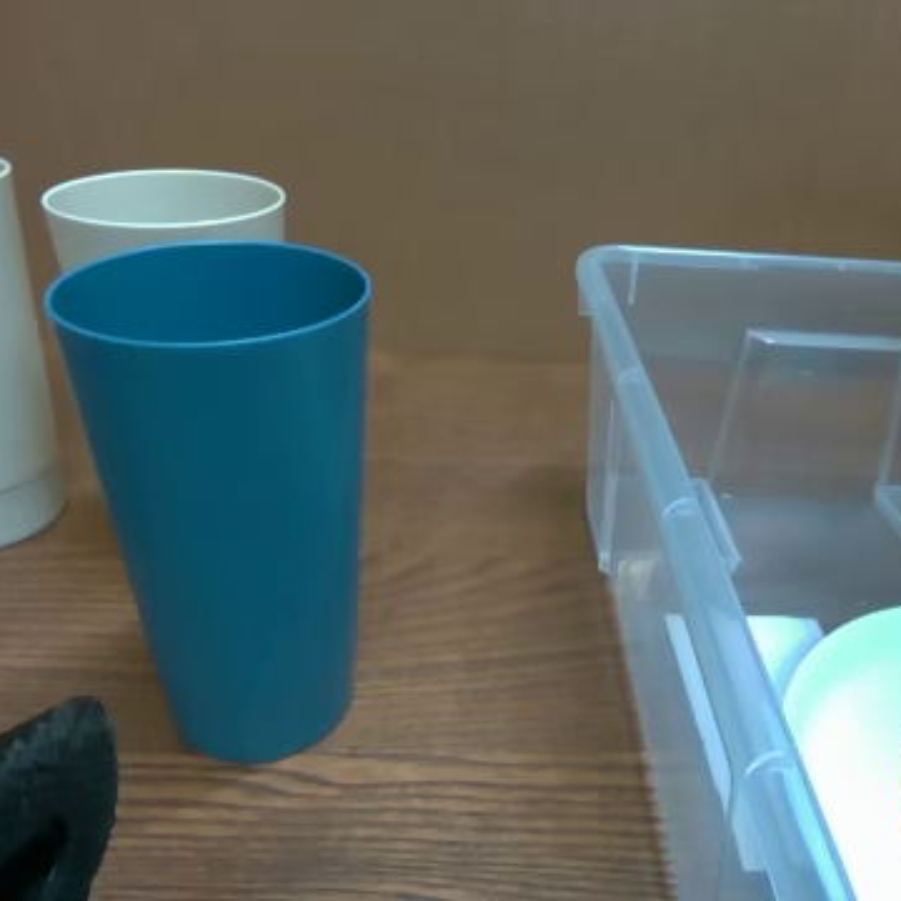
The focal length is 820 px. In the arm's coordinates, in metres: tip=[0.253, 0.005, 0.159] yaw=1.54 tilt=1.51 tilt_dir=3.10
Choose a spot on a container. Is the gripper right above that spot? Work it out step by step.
Container: pixel (899, 434)
Going straight down, the gripper lands: below the picture
Offset right in the picture ≈ 0.226 m
Offset up in the picture ≈ 0.339 m
Picture right, in the arm's axes = (cos(yaw), sin(yaw)) = (cos(1.54), sin(1.54)) = (0.031, 1.000)
Picture up, in the arm's axes = (-sin(yaw), cos(yaw)) = (-1.000, 0.031)
Move = offset right × picture right + offset up × picture up = 0.226 × (0.031, 1.000) + 0.339 × (-1.000, 0.031) = (-0.332, 0.237) m
New position = tip + move = (0.253, 0.005) + (-0.332, 0.237) = (-0.079, 0.242) m
Length of the move = √((-0.332)² + 0.237²) = 0.408 m
Lined up (within 0.02 m)? 0.408 ≥ 0.02, so no
